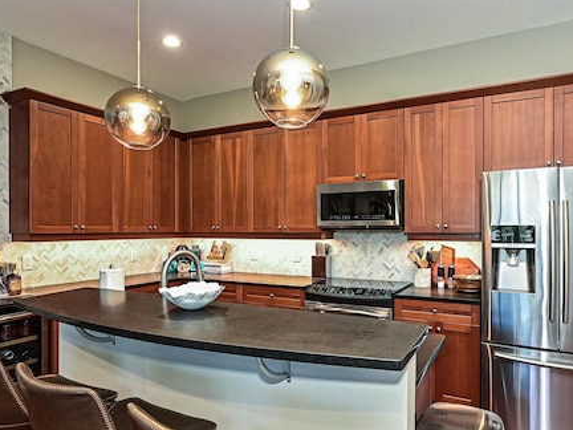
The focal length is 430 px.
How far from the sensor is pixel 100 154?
4222 millimetres

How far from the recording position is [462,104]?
11.3 ft

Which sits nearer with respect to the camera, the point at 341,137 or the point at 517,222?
the point at 517,222

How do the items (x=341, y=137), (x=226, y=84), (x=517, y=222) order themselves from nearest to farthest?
1. (x=517, y=222)
2. (x=341, y=137)
3. (x=226, y=84)

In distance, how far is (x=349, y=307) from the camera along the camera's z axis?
3453 mm

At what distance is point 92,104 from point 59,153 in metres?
0.86

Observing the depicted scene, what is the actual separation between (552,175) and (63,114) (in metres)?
3.92

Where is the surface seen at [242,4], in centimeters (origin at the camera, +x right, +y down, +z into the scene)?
(-32, -153, 321)

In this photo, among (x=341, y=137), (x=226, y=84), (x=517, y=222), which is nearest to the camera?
(x=517, y=222)

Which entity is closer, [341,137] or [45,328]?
[45,328]

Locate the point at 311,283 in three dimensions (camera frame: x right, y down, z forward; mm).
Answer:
(245, 666, 4124)

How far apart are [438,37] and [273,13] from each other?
143cm

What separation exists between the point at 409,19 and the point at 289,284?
2.48m

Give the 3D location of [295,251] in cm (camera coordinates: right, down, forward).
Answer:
(10, 41, 471)

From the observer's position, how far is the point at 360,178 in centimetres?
394

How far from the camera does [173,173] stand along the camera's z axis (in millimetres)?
4993

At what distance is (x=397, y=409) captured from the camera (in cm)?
137

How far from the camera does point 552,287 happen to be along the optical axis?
2.60m

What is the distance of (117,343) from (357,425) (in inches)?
48.2

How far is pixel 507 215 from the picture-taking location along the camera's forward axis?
2788mm

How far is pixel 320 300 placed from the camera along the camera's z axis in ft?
12.0

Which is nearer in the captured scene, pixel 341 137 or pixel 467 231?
pixel 467 231

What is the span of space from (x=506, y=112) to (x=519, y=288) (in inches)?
55.4
